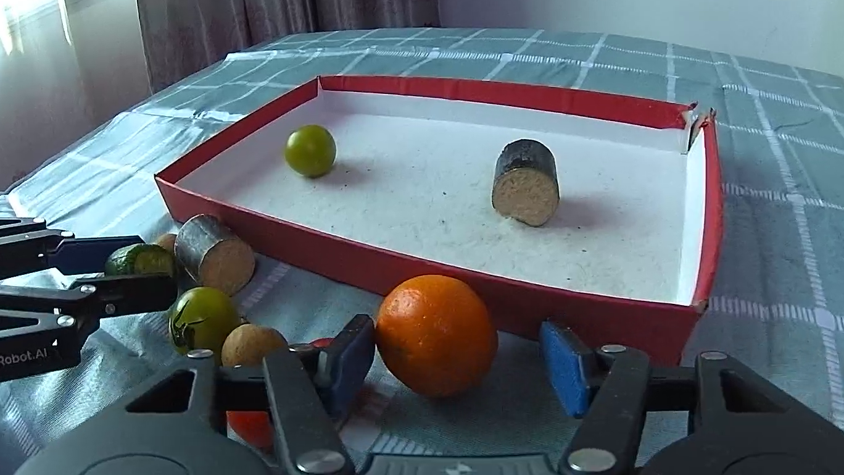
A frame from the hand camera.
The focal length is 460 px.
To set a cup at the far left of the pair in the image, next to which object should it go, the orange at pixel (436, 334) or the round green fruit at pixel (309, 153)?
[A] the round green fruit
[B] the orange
[A]
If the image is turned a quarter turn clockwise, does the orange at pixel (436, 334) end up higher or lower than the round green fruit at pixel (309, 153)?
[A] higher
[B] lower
[B]
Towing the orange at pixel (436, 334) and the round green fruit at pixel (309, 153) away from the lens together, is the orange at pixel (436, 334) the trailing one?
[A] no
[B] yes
[B]
